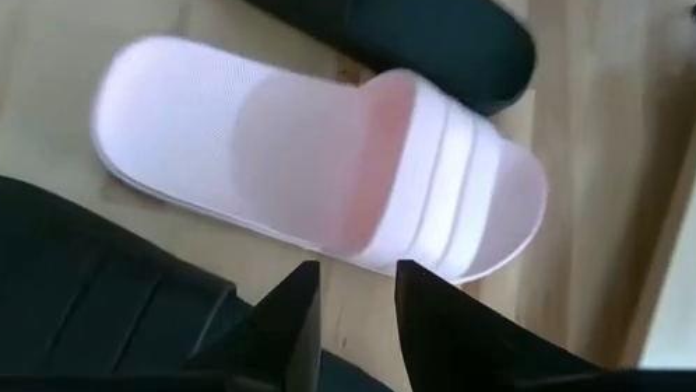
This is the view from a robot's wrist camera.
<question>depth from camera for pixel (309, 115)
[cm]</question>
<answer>About 22.8 centimeters.</answer>
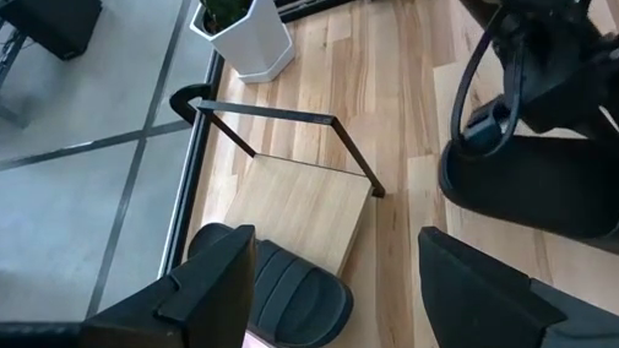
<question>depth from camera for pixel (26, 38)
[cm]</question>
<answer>About 328.2 centimeters.</answer>
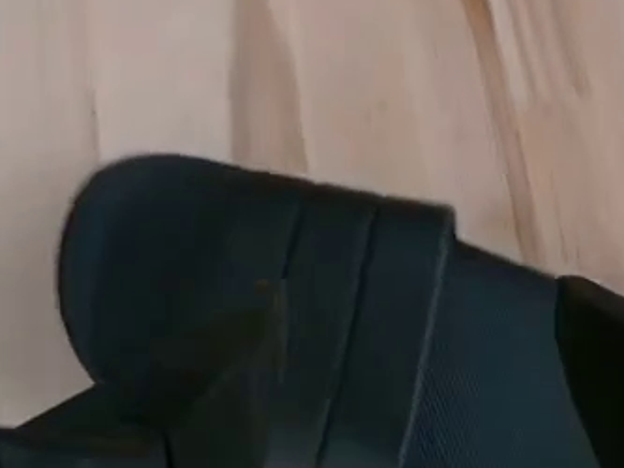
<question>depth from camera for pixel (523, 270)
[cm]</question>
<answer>About 21.8 centimeters.</answer>
